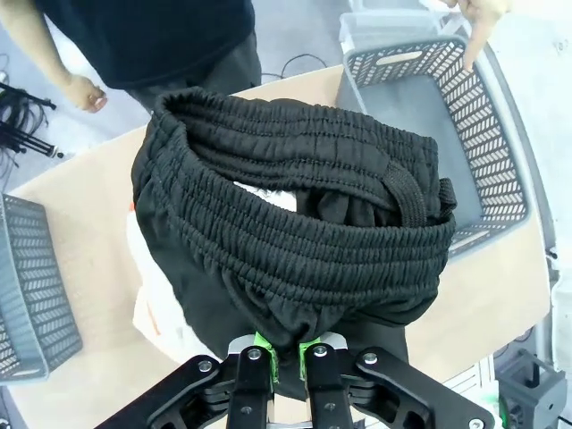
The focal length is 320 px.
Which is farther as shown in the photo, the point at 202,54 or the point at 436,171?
the point at 202,54

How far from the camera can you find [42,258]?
0.428 meters

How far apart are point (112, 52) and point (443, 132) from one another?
1.935 feet

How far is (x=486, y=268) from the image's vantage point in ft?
1.659

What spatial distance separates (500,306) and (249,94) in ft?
1.956

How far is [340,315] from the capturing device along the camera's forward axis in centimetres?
11.3

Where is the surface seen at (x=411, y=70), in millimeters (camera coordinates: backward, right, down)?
(-487, 216, -249)

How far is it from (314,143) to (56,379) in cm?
66.5

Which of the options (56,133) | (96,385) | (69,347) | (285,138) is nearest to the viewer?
(285,138)

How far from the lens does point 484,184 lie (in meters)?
0.480

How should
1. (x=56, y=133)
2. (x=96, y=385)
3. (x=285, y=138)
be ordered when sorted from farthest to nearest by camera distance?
(x=56, y=133) → (x=96, y=385) → (x=285, y=138)

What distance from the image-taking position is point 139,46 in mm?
451

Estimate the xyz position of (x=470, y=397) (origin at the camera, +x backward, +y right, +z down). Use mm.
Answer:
(-630, 467, 459)

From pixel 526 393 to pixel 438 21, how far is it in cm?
195.8

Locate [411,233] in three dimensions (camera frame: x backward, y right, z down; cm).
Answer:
(-10.9, 4.5, 0.6)

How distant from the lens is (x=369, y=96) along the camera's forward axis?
0.508m

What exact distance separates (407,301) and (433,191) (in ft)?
0.151

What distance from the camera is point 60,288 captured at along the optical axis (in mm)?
455

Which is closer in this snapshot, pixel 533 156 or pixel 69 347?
pixel 69 347

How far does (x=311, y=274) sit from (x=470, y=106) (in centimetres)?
49.9

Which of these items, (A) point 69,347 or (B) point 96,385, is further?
(B) point 96,385

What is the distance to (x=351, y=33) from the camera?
4.457 feet

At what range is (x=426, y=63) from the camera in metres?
0.469
